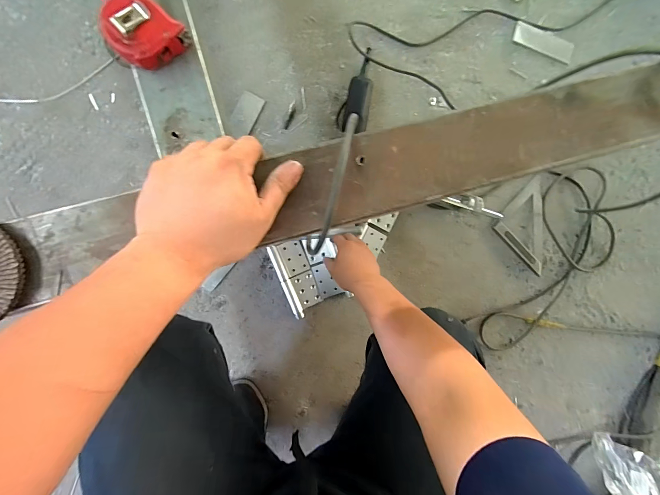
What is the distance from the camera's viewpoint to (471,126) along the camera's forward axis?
29.2 centimetres

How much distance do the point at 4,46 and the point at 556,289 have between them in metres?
1.40

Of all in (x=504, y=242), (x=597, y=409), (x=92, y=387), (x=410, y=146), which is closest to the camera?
(x=92, y=387)

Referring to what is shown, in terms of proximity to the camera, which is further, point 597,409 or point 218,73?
point 597,409

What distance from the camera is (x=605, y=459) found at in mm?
752

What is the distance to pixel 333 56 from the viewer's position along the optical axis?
0.70 meters

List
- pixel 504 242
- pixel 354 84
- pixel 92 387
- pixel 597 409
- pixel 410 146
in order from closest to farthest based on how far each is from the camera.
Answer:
1. pixel 92 387
2. pixel 410 146
3. pixel 354 84
4. pixel 504 242
5. pixel 597 409

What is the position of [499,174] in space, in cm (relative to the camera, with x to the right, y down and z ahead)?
(16.6, -7.1, 29.4)

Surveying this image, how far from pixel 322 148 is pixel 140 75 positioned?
0.24m

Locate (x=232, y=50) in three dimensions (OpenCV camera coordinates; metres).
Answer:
(-0.218, -0.440, 0.672)

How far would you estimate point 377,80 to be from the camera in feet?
2.33

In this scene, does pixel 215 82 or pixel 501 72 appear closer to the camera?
pixel 215 82

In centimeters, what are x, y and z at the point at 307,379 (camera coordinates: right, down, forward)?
(-5.3, 31.6, 71.7)

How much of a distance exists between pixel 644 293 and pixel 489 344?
0.45 m

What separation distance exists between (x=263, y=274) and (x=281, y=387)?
268 mm

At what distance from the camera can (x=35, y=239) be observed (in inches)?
10.31

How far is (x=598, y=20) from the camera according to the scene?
759 mm

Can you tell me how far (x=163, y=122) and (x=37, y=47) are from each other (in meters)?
0.63

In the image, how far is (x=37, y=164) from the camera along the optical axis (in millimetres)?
664

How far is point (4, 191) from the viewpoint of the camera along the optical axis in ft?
2.12

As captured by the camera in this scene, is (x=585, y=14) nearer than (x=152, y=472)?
No

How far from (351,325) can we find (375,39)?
0.67 m

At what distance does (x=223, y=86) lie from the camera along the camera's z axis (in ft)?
2.19
